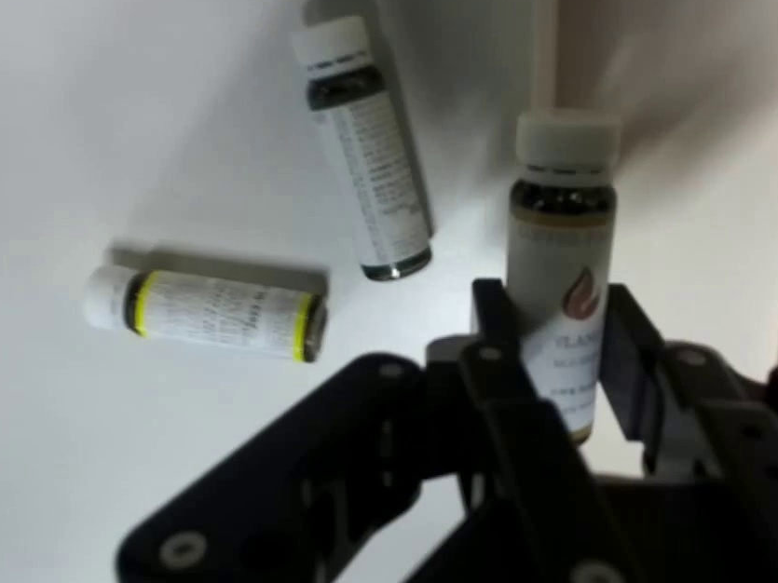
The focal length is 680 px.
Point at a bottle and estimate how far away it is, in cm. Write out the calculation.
Position in the image: (562, 253)
Endpoints: (506, 270), (608, 280)
Size in pixels = √((608 − 506)² + (280 − 270)²) = 102 px
Real size ≈ 2.3 cm
Depth = focal length × real size / size in pixels = 680 × 2.3 / 102 = 15.3 cm
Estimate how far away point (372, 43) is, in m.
0.210
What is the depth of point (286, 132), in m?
0.223
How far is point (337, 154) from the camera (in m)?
0.201
